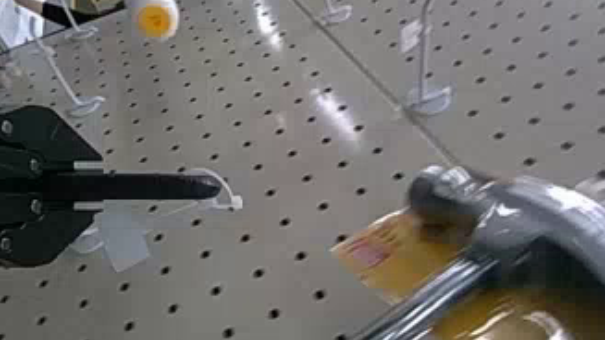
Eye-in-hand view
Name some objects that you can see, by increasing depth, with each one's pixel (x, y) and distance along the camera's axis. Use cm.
1. white price tag: [411, 32]; 38.9 cm
2. metal pegboard hook: [82, 108]; 41.5 cm

